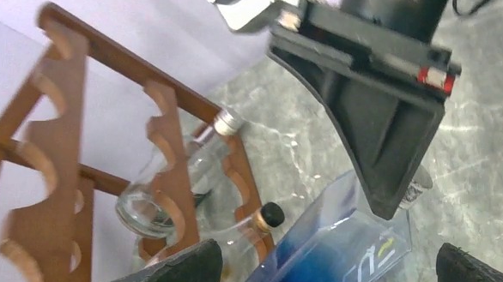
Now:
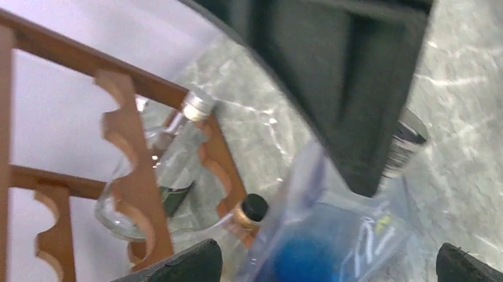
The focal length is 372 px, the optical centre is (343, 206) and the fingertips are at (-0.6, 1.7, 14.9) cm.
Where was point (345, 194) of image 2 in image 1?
[368, 214]
